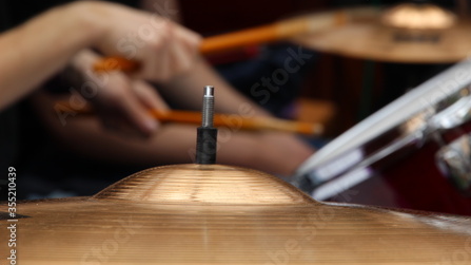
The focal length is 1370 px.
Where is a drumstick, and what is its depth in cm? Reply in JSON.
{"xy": [221, 120], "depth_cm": 184.7}
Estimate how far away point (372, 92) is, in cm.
219.3
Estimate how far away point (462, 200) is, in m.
1.411
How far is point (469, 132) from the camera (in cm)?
141.9
